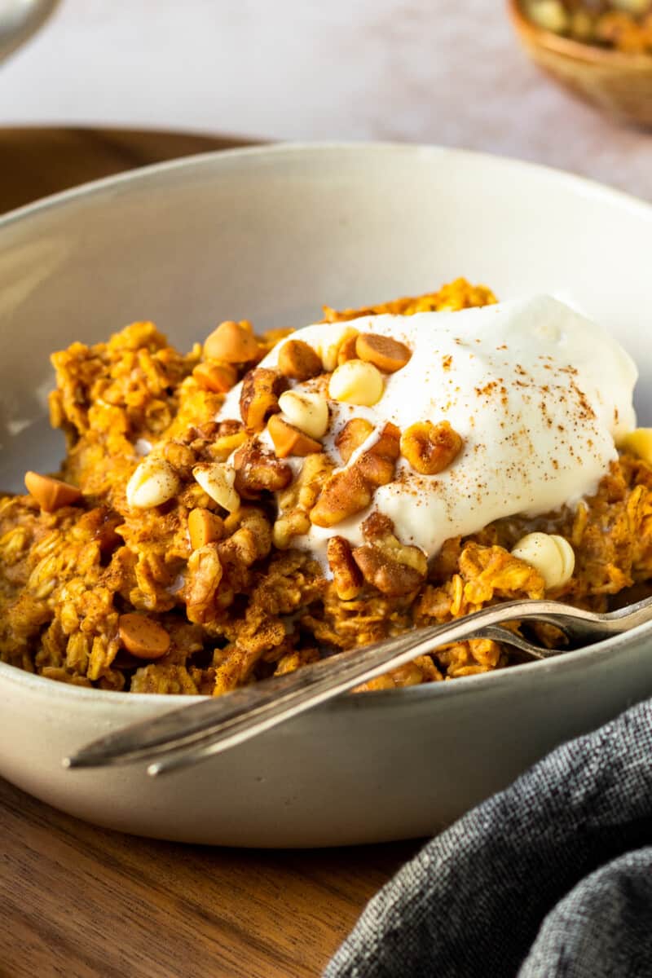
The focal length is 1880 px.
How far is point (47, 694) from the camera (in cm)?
31.1
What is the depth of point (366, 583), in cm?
34.1
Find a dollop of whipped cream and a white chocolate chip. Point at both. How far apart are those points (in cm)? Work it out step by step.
Dollop of whipped cream: at (496, 407), depth ≈ 35.1 cm
White chocolate chip: at (548, 557), depth ≈ 34.3 cm
Gap in the image plane ≈ 2.9 cm
Depth gap = 35.1 - 34.3 = 0.8 cm
Distance = sqrt(gap in the image plane^2 + depth gap^2) = sqrt(2.9^2 + 0.8^2) = 3.0 cm
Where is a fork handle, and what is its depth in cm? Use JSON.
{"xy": [270, 699], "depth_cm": 29.4}
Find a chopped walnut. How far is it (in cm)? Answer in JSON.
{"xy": [358, 480], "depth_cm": 34.4}
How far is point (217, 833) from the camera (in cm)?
32.5
